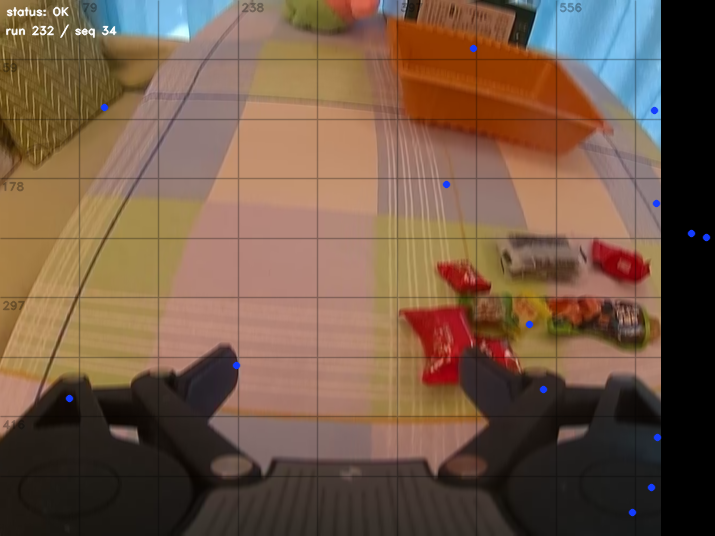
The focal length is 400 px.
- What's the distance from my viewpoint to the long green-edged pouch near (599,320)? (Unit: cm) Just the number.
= 26
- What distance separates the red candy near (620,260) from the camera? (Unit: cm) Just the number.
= 30
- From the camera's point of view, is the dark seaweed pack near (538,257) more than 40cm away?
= no
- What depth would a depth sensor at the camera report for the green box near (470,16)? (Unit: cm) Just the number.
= 48
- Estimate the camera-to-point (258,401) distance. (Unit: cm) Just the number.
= 23
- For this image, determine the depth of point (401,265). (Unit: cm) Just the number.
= 31
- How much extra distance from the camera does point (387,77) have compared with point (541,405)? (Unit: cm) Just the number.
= 41
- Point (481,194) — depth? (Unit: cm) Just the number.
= 37
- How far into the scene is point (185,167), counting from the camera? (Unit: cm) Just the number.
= 35
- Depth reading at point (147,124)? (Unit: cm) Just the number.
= 39
